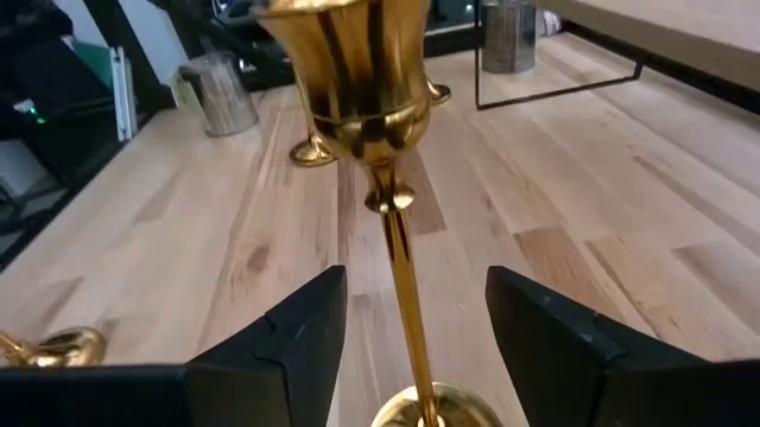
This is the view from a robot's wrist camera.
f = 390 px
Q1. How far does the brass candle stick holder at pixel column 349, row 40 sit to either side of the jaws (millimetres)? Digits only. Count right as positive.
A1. -16

